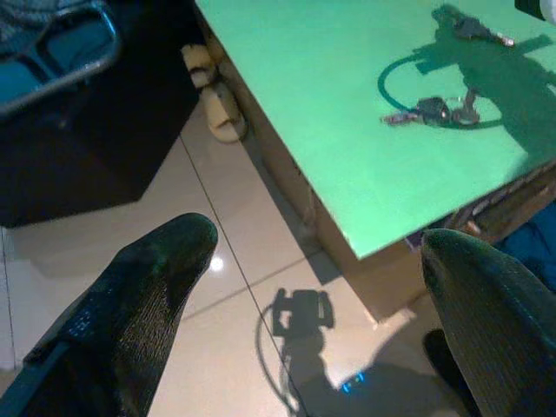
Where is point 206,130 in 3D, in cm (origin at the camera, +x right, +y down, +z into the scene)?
(-21.6, -22.3, 99.1)

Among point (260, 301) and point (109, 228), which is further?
point (109, 228)

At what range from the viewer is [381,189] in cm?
25.1

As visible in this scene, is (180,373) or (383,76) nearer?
(383,76)

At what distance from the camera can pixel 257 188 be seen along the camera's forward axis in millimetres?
903

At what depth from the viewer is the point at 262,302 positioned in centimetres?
78.9

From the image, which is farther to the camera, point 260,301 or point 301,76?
point 260,301

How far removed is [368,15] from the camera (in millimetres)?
336

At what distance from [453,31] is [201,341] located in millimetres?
721

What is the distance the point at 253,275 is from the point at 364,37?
60.3 centimetres

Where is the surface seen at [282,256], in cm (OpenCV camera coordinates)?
(0.1, 11.2, 82.7)

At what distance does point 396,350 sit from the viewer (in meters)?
0.72

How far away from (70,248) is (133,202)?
0.19m

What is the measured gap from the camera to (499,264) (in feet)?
0.24

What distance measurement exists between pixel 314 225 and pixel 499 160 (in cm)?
53.4

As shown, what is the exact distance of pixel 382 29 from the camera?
32.5 centimetres

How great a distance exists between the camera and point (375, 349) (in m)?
0.72

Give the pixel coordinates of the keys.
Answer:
(434, 109)
